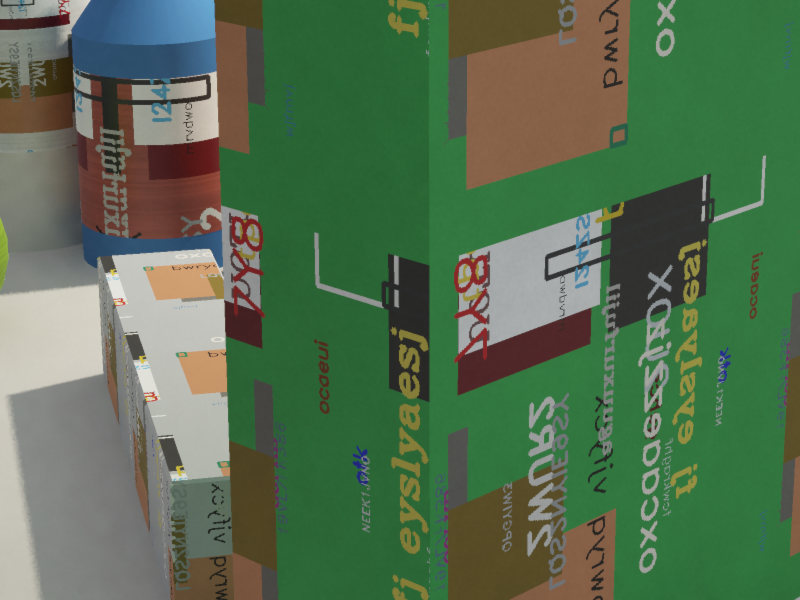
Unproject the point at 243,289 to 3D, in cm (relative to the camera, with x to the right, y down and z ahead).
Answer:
(-3.0, -0.2, 42.1)

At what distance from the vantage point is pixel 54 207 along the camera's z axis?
85.7 cm

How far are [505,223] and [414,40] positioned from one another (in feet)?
0.136

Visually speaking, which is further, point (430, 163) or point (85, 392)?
point (85, 392)

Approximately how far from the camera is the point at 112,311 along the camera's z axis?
0.674 metres

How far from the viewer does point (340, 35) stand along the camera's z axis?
38.6 cm

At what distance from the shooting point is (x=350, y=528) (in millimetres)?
416

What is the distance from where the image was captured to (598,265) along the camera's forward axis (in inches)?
16.51

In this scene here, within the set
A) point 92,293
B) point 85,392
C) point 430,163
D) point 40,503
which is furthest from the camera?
point 92,293

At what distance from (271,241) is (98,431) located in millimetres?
285

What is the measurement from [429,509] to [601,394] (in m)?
0.050

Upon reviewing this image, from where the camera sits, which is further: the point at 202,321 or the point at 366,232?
the point at 202,321

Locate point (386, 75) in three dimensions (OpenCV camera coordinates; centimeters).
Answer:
(-0.2, -3.9, 38.0)

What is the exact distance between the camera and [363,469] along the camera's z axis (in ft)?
1.342

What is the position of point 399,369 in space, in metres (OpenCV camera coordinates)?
(0.000, 0.013, 0.396)

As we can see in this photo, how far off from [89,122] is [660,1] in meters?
0.437

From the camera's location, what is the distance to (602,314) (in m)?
0.424

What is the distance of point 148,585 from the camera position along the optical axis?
58.1 centimetres

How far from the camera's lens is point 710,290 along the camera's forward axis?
0.449 metres

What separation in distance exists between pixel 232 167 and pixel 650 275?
0.279ft

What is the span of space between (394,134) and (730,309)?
10.6 cm

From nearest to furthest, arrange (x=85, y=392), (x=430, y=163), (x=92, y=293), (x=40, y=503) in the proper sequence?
(x=430, y=163), (x=40, y=503), (x=85, y=392), (x=92, y=293)
